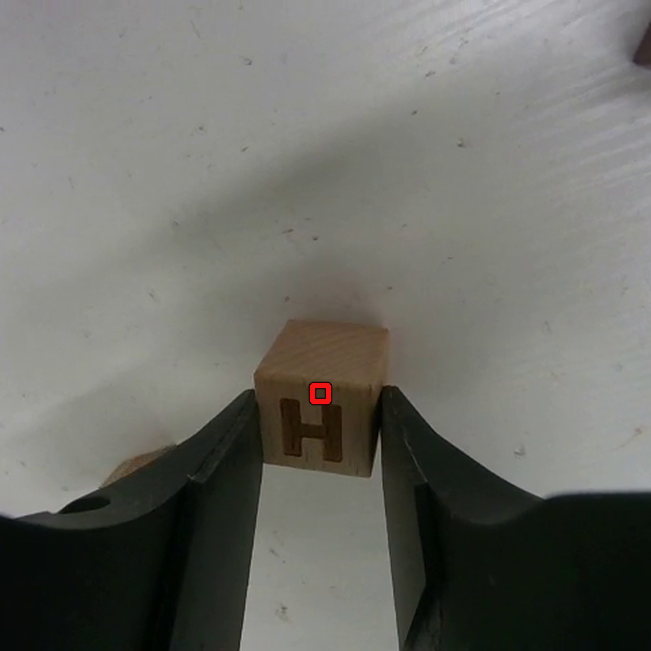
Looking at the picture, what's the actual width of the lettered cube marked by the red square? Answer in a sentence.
I'd estimate 31 mm.
